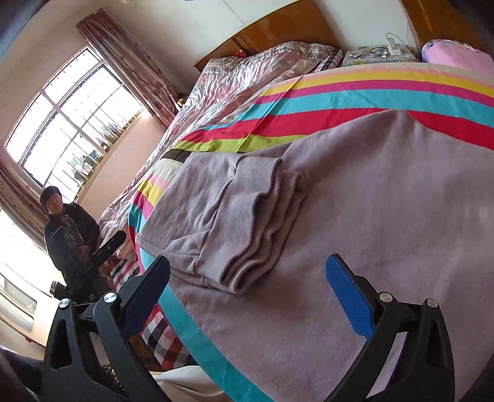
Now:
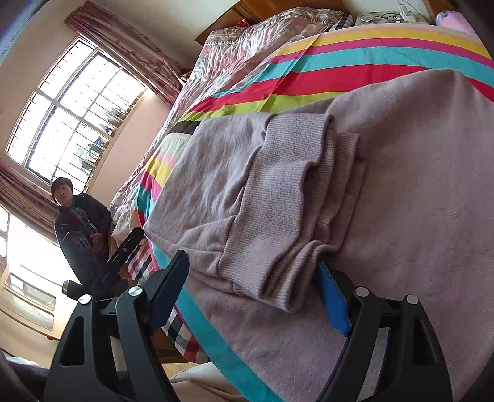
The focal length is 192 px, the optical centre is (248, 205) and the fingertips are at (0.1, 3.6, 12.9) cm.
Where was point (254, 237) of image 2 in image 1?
[221, 245]
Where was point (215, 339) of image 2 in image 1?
[189, 324]
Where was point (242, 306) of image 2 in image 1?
[209, 295]
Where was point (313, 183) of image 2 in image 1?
[262, 207]
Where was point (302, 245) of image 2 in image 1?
[252, 250]
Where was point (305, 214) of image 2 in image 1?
[255, 229]
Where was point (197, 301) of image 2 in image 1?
[176, 294]
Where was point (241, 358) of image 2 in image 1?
[208, 338]
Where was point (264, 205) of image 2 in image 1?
[229, 222]
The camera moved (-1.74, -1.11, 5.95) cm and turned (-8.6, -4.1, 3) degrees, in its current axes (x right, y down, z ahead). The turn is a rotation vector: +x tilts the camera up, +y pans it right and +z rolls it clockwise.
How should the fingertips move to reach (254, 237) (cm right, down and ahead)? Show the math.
In image 1: (221, 245)
Lens distortion: small
With the camera's turn undone = (221, 245) rotated by (8.6, 4.1, -3) degrees = (237, 216)
Shift in y = 216 − 237 = -21 px
Pixels from centre = 216 − 205 = 11 px
Depth = (focal length × move down − pixels from centre × move ahead) ÷ shift = (192 × (-1.11) − 11 × 5.95) ÷ (-21) = (-213.12 − 65.45) ÷ (-21) = -278.57 ÷ (-21) = 13.3 cm
Right of the camera = (x − centre x) × depth ÷ focal length = (254 − 248) × 13.3 ÷ 192 = 0.4 cm
Down from the camera = (y − centre y) × depth ÷ focal length = (237 − 205) × 13.3 ÷ 192 = 2.2 cm
Offset = (right, down, depth) − fingertips = (0.4, 2.2, 13.3) − (0.1, 3.6, 12.9) = (0.3, -1.4, 0.4) cm
Between the fingers? maybe
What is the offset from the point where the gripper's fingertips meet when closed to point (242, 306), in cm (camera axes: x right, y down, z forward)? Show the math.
In image 1: (209, 295)
Lens distortion: large, but it mostly cancels out here
With the camera's turn undone = (209, 295) rotated by (8.6, 4.1, -3) degrees = (229, 263)
Shift in y = 263 − 306 = -43 px
Pixels from centre = 263 − 205 = 58 px
Depth = (focal length × move down − pixels from centre × move ahead) ÷ shift = (192 × (-1.11) − 58 × 5.95) ÷ (-43) = (-213.12 − 345.1) ÷ (-43) = -558.22 ÷ (-43) = 13.0 cm
Right of the camera ≈ -0.5 cm
Down from the camera ≈ 7.6 cm
Offset = (right, down, depth) − fingertips = (-0.5, 7.6, 13.0) − (0.1, 3.6, 12.9) = (-0.6, 4.0, 0.1) cm
Between the fingers? no
